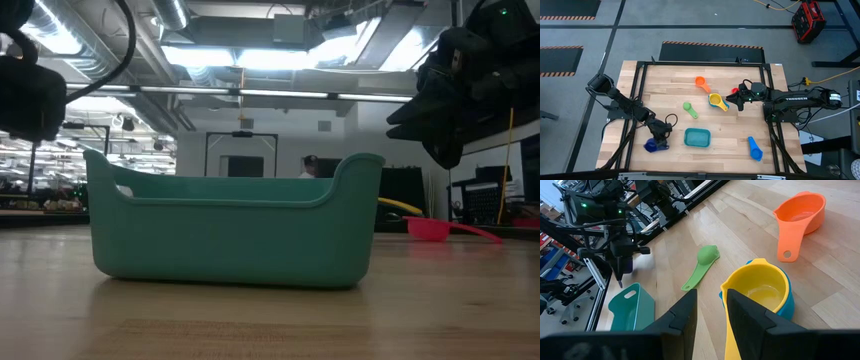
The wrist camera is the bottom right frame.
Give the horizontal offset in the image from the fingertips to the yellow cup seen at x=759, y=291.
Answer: It's 7.7 cm right.
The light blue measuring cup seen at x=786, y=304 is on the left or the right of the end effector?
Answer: Easy: right.
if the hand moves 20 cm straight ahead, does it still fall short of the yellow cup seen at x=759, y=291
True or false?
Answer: false
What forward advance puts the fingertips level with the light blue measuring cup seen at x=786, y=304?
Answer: Approx. 5.1 cm.
